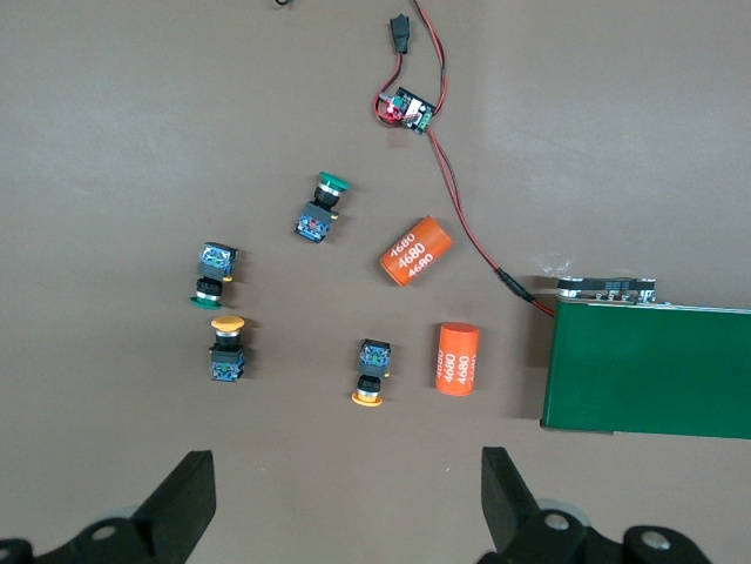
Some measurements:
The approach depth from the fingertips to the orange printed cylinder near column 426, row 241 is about 36.3cm.
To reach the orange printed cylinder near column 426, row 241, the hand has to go right.
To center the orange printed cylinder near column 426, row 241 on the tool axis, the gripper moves 6.3cm to the right and 8.3cm up.
